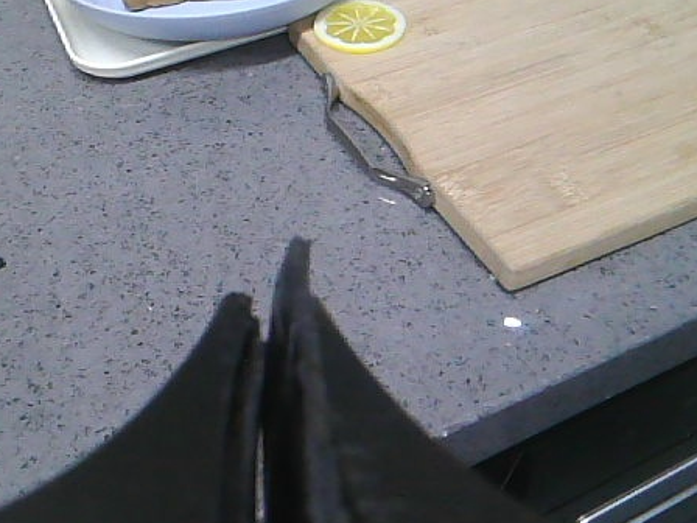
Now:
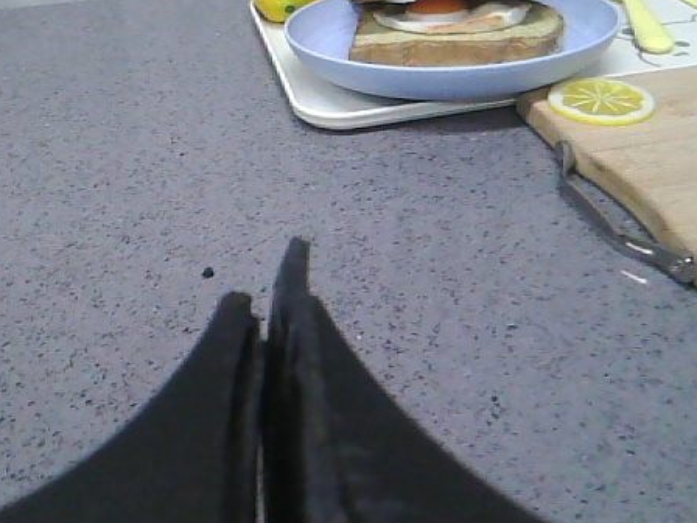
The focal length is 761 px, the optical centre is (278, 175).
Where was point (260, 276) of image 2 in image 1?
[52, 259]
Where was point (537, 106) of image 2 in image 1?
[305, 36]
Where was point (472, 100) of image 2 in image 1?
[244, 35]
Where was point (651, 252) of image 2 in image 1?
[398, 181]
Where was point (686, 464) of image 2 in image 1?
[421, 380]
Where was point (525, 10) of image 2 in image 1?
out of view
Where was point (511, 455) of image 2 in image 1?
hidden
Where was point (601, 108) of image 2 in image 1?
[359, 35]
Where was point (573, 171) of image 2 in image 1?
[338, 102]
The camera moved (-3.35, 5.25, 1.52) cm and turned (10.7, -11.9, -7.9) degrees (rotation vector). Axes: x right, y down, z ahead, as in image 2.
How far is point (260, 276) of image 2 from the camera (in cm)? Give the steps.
Same point in image 1: (52, 259)
Lens distortion: small
With the camera's turn undone = (52, 259) rotated by (-10.7, 11.9, 7.9) degrees = (192, 380)
Parallax in y = 380 - 276 = 104 px
Pixels from centre = 380 - 175 = 205 px
Depth = (focal length * move down - pixels from centre * move ahead) / parallax = (761 * 5.25 - 205 * 1.52) / 104 = (3995.25 - 311.6) / 104 = 3683.65 / 104 = 35.4 cm
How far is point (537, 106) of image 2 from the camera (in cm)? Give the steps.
Same point in image 1: (305, 36)
Lens distortion: small
With the camera's turn undone = (305, 36) rotated by (-10.7, 11.9, 7.9) degrees = (475, 194)
Parallax in y = 194 - 106 = 88 px
Pixels from centre = 194 - 175 = 19 px
Depth = (focal length * move down - pixels from centre * move ahead) / parallax = (761 * 5.25 - 19 * 1.52) / 88 = (3995.25 - 28.88) / 88 = 3966.37 / 88 = 45.1 cm
